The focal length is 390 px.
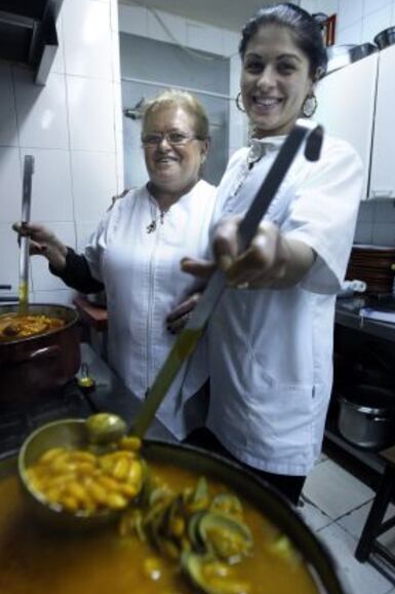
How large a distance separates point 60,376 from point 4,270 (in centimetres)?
98

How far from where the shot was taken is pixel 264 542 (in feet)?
1.34

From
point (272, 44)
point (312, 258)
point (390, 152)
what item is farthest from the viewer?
point (390, 152)

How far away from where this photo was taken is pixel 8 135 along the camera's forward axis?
4.78 feet

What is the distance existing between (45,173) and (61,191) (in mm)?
86

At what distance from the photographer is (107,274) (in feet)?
3.50

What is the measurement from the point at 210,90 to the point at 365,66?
44.7 inches

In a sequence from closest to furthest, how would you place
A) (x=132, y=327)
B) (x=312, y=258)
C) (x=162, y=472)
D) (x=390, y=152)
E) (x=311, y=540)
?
1. (x=311, y=540)
2. (x=162, y=472)
3. (x=312, y=258)
4. (x=132, y=327)
5. (x=390, y=152)

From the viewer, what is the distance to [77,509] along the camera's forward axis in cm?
38

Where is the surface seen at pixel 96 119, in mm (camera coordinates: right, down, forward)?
(-399, -701, 1571)

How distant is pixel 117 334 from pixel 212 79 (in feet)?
7.86

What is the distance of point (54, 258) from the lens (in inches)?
44.7

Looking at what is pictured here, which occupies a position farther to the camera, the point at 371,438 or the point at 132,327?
the point at 371,438

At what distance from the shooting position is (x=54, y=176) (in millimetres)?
1547

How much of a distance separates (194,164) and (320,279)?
555 mm

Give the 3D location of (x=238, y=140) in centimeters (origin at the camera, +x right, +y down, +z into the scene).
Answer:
(30, -115, 291)

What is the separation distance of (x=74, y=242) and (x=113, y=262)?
0.67m

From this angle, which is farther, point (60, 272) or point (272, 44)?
point (60, 272)

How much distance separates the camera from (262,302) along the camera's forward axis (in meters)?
0.79

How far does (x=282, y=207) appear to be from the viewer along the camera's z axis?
777mm

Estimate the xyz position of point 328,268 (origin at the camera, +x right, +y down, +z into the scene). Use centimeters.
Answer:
(21, -4, 63)

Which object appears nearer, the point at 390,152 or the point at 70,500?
the point at 70,500

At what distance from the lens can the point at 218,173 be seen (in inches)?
117
